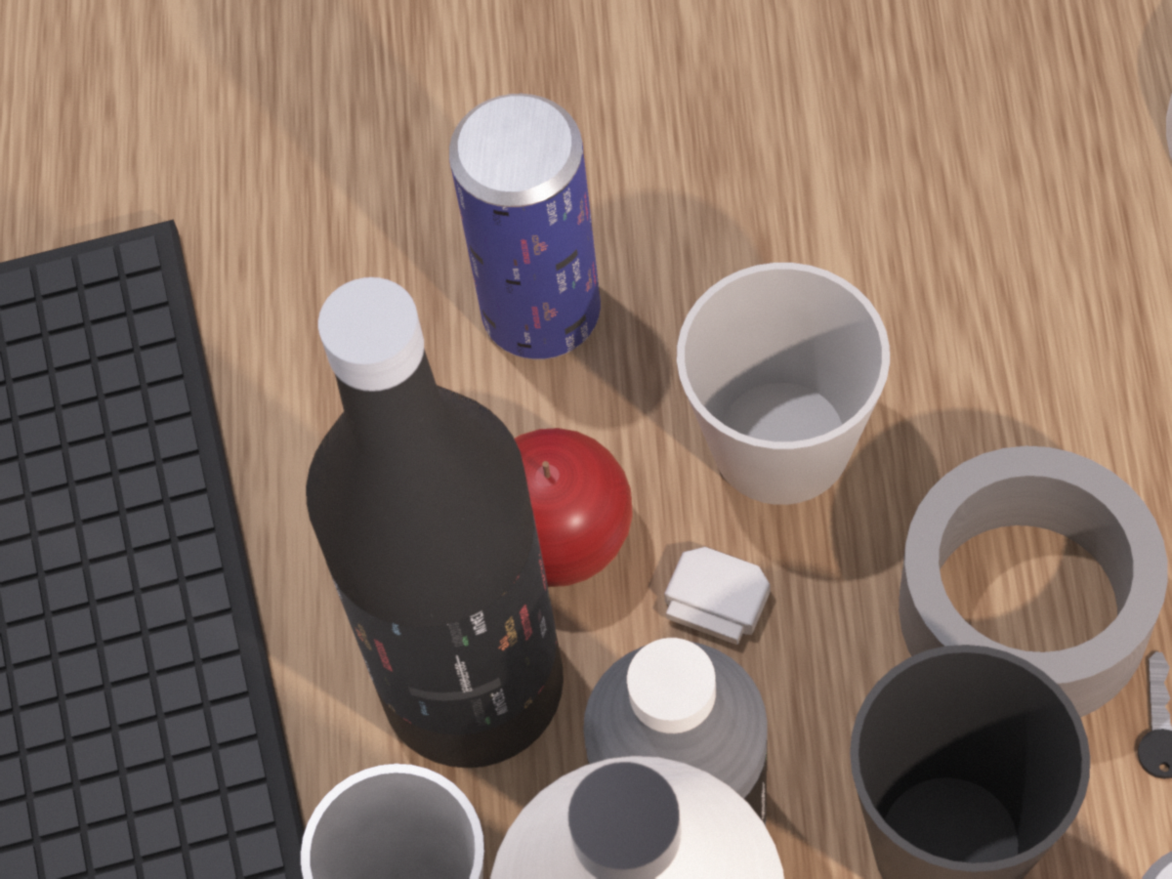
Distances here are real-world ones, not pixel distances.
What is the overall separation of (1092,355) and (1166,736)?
0.576ft

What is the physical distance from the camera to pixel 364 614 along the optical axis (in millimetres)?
862

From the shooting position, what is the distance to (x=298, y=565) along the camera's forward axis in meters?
1.033

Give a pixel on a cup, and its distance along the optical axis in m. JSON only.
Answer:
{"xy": [782, 377], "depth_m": 1.050}

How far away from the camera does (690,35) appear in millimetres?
1143

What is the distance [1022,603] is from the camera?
3.296ft

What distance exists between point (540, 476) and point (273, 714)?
146 millimetres

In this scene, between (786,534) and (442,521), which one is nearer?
(442,521)

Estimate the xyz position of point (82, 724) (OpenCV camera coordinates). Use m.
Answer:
(-0.204, 0.115, 0.988)

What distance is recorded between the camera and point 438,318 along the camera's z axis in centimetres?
108.3

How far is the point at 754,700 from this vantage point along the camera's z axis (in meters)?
0.874

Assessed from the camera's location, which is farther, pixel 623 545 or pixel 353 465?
pixel 623 545

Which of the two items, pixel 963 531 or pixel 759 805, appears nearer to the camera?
pixel 759 805

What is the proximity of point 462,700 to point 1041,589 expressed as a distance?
0.830 ft

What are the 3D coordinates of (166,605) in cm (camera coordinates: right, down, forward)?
(-17.4, 6.9, 101.0)

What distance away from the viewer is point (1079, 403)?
3.425 feet

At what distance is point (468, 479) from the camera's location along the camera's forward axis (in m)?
0.805

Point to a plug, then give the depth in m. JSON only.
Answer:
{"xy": [716, 594], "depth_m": 1.002}

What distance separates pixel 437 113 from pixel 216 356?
15.7 centimetres
